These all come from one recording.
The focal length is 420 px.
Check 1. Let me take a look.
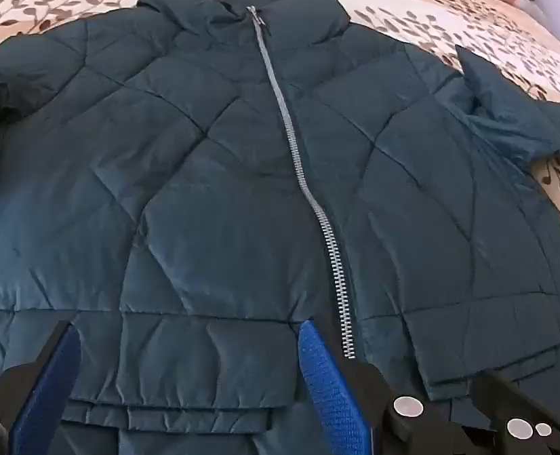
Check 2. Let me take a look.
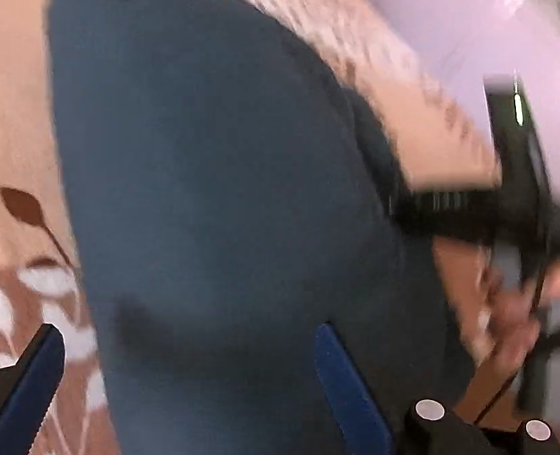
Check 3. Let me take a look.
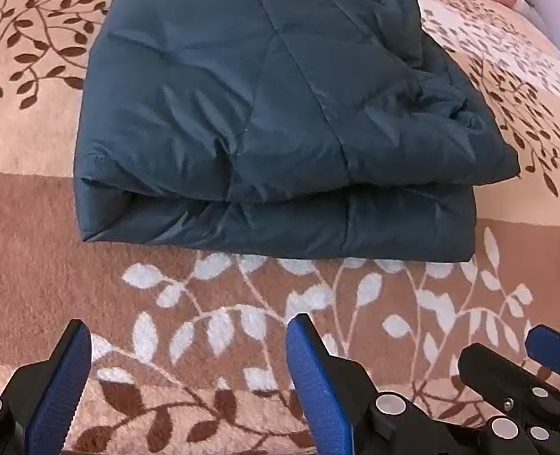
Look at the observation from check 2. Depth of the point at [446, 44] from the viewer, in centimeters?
147.0 centimeters.
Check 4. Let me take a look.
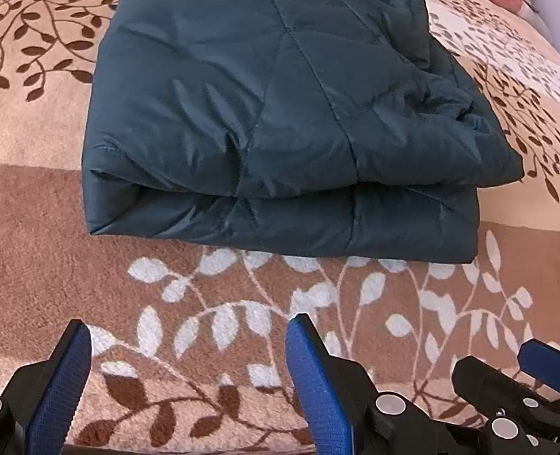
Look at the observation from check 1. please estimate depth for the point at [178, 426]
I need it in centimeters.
16.6 centimeters.
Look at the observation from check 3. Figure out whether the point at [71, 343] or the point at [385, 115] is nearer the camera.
The point at [71, 343].
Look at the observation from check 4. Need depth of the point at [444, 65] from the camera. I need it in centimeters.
29.0 centimeters.
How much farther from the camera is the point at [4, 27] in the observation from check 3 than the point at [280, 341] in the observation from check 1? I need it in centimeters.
12.2 centimeters.
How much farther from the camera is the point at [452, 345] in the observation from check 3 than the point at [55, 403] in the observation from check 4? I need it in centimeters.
17.9 centimeters.
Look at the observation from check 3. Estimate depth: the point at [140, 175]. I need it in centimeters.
19.1 centimeters.
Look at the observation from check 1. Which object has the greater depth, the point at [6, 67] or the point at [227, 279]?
The point at [6, 67].
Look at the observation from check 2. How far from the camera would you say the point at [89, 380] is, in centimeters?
18.2 centimeters.
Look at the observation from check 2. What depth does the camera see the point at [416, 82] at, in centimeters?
83.5 centimeters.
